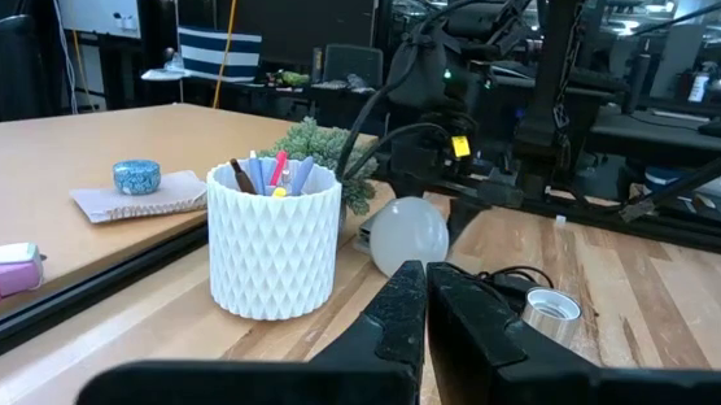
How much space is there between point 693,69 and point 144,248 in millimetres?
3895

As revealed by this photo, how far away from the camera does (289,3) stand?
3.387 m

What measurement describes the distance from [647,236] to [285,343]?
1.986 feet

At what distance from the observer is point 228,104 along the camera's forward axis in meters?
2.384

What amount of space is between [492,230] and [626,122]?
729 millimetres

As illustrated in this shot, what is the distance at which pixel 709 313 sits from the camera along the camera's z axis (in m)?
0.456

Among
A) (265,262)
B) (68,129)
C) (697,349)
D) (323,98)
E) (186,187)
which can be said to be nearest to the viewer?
(265,262)

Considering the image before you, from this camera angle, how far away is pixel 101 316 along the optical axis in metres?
0.368

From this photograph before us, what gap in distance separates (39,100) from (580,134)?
5.941ft

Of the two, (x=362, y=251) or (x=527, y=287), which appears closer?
(x=527, y=287)

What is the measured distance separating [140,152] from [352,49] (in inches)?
88.80

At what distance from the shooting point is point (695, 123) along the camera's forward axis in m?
1.116

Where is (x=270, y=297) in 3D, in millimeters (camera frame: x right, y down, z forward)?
(-77, 82, 362)

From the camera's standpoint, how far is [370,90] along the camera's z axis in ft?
7.400

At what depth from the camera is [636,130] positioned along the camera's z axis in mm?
987

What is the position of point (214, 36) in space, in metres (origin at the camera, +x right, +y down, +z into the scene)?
(-0.756, -0.858, 2.206)

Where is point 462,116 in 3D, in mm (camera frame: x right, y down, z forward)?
(104, -87, 425)

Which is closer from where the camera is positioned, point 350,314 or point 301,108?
point 350,314

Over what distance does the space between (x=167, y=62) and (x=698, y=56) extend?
3.686 meters

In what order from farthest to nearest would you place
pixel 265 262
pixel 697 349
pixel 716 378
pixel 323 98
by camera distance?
pixel 323 98, pixel 697 349, pixel 265 262, pixel 716 378

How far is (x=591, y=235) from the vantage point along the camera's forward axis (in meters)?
0.640

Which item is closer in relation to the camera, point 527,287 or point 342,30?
point 527,287

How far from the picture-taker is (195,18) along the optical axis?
11.685 feet
